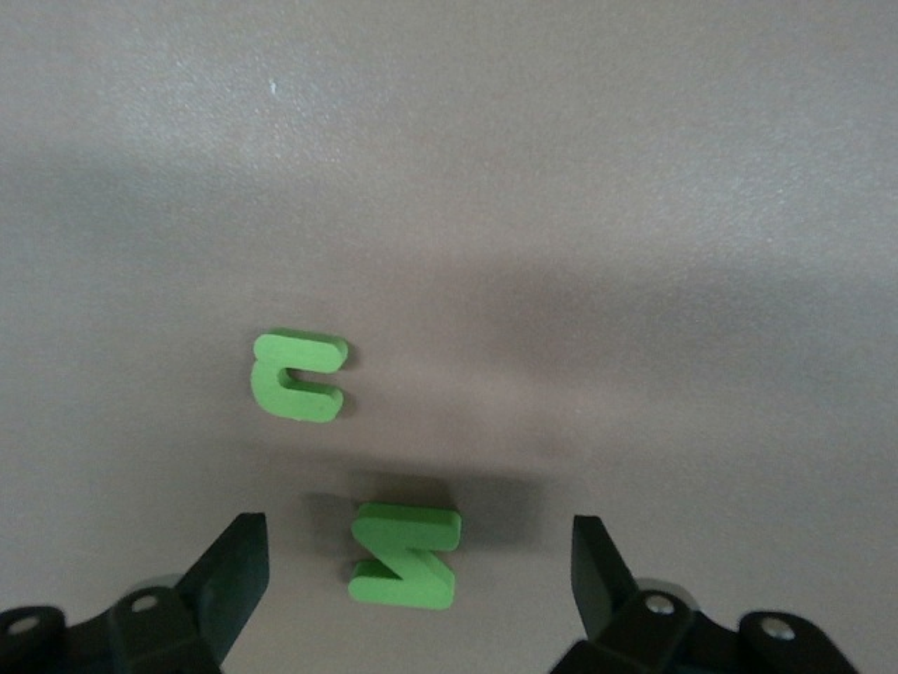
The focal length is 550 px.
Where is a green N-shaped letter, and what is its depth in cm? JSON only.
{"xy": [407, 576], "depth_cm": 16.2}
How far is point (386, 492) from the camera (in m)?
0.17
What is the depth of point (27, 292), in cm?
15.4
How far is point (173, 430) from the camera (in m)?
0.16
